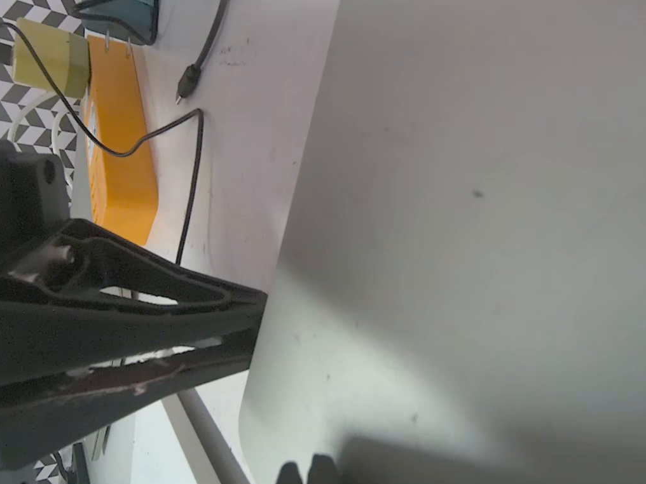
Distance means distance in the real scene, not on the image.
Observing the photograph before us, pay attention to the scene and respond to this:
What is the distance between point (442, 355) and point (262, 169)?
94mm

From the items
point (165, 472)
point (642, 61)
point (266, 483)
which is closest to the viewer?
point (642, 61)

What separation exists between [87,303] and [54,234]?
34 millimetres

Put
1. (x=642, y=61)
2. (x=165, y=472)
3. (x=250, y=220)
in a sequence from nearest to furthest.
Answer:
1. (x=642, y=61)
2. (x=250, y=220)
3. (x=165, y=472)

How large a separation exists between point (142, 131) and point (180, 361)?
184 millimetres

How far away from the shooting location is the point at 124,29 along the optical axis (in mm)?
250

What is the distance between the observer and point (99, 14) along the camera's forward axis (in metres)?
0.241

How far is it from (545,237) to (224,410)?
0.150 m

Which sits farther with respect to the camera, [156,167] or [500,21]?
[156,167]

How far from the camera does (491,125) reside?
2.64 inches

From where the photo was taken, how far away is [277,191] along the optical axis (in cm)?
14.6

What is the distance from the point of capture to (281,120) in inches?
5.65

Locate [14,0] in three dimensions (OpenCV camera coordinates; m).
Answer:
(-0.414, -0.303, 0.523)

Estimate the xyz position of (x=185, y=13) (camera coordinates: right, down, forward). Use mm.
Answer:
(-73, -114, 218)

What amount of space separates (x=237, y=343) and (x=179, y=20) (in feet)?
0.569

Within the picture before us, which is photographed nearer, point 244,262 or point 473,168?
point 473,168

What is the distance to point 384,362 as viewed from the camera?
3.75 inches

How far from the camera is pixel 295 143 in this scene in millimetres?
138

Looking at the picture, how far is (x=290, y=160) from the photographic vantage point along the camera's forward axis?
140mm

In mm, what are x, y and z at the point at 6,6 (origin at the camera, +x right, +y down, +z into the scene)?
(-423, -294, 520)

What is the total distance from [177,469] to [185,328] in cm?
9.5

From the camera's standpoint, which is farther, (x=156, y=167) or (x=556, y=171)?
(x=156, y=167)

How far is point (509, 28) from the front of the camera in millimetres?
65
